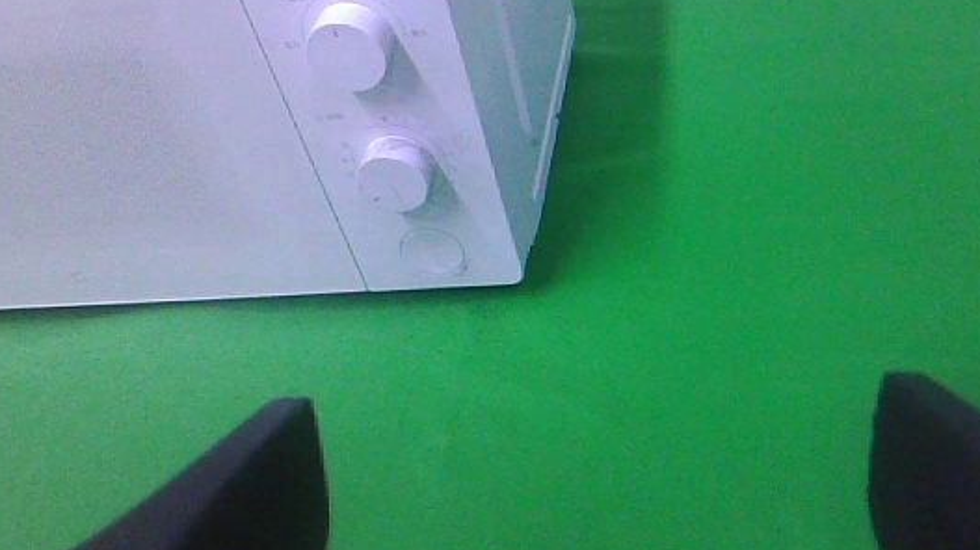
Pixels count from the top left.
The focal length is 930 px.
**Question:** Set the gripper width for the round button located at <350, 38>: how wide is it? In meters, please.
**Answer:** 0.036

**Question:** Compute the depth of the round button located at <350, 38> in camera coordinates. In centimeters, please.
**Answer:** 40.7

